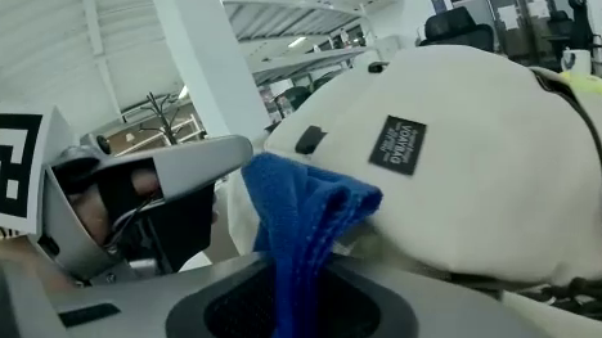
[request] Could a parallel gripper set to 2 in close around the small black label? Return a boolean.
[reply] true
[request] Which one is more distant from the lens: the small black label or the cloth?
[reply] the small black label
